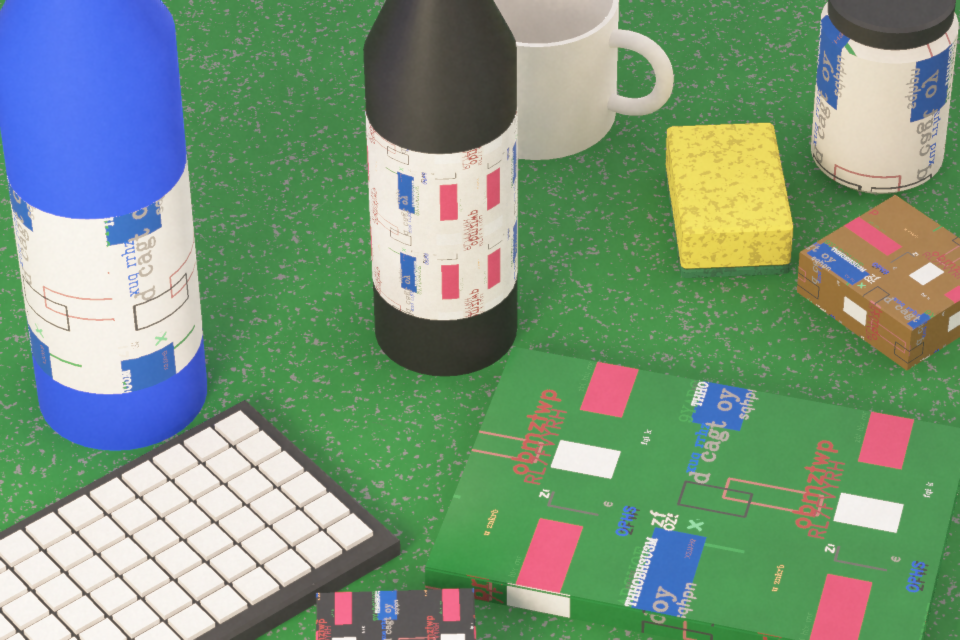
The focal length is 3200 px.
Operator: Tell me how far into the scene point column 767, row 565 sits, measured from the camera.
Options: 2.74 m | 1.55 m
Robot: 1.55 m
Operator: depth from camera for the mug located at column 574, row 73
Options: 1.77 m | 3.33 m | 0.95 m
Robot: 1.77 m
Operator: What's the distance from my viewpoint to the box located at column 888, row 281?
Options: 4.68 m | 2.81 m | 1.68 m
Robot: 1.68 m
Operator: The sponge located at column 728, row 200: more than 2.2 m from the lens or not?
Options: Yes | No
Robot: No
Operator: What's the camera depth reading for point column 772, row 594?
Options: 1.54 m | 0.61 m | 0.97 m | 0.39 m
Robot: 1.54 m
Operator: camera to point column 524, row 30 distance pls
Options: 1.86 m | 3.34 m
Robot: 1.86 m
